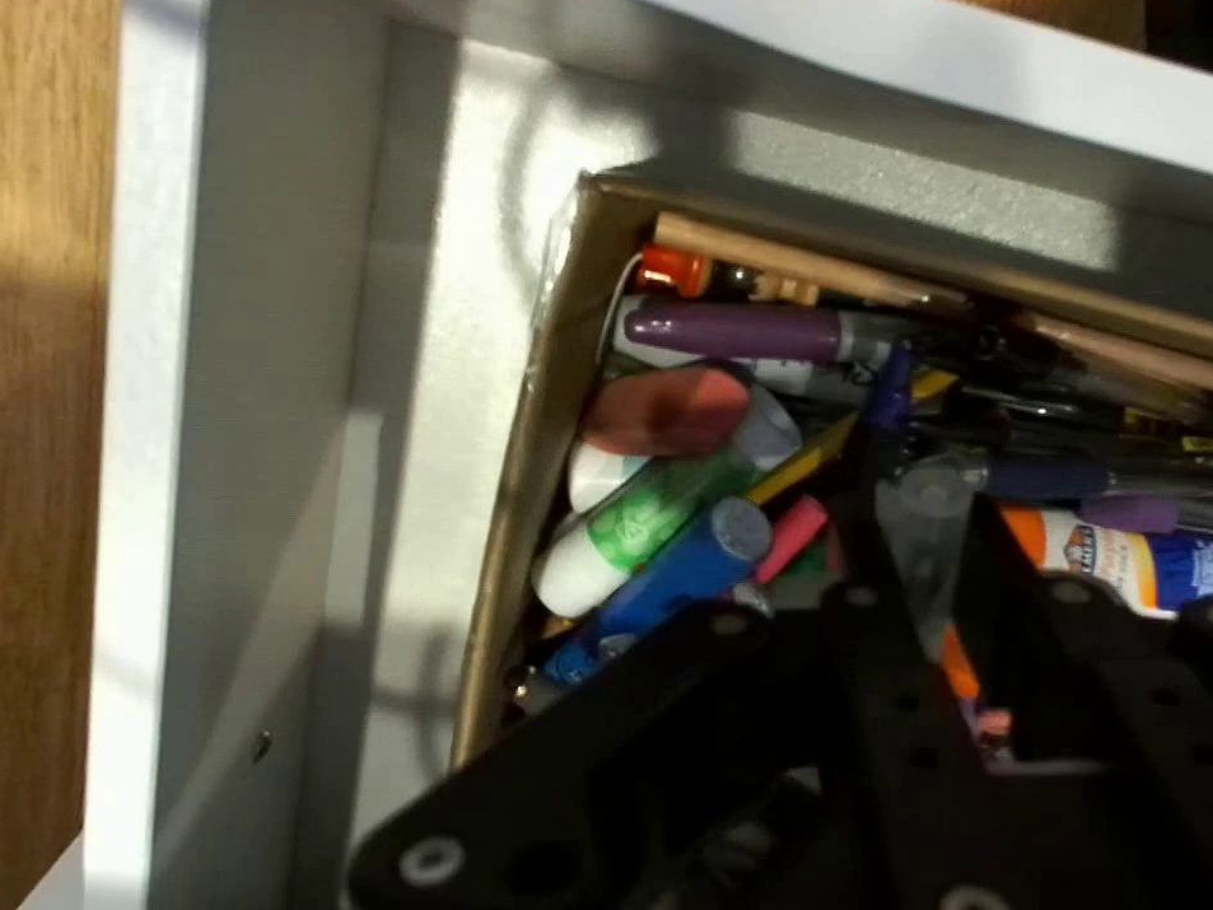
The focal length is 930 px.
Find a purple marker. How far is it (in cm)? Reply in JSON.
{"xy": [710, 329], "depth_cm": 21.5}
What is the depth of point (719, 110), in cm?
26.6
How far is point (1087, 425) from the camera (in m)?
0.236
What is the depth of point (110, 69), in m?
0.535
